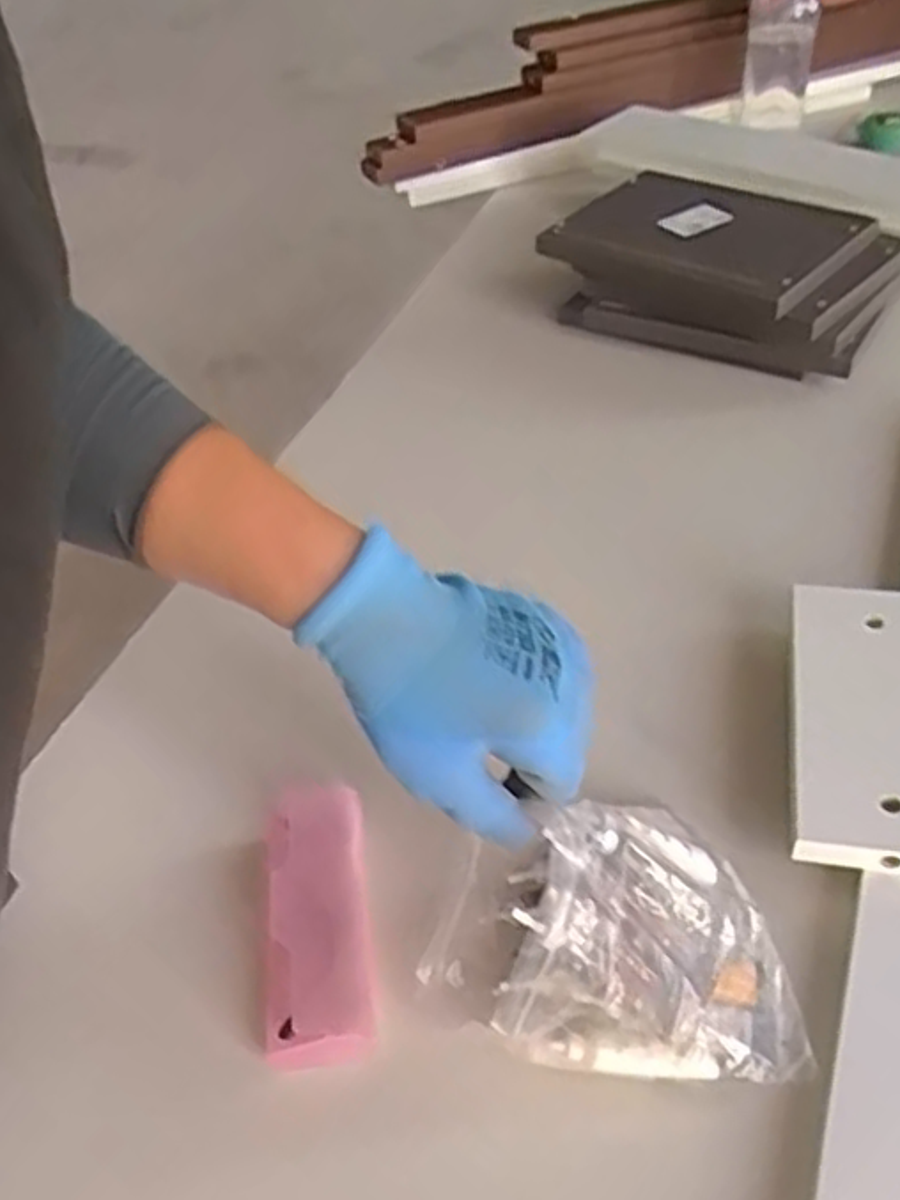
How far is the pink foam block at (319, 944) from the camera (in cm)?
54.7
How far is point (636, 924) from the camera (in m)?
0.434
